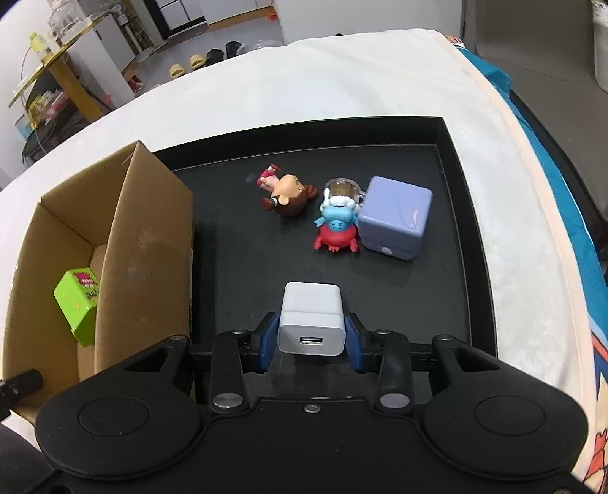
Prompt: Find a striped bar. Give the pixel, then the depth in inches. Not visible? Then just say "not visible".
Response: not visible

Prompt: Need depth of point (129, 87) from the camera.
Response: Somewhere near 49.3 in.

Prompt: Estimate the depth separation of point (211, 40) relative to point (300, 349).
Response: by 56.6 in

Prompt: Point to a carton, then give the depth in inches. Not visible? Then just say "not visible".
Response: (152, 243), 5.7 in

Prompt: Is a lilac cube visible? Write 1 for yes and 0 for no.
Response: 1

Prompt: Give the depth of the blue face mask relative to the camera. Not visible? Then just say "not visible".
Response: not visible

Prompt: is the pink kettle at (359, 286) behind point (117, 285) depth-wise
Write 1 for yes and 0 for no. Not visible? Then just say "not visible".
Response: not visible

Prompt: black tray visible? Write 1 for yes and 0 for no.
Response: 1

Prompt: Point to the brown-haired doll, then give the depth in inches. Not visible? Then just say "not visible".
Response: (287, 197), 7.7 in

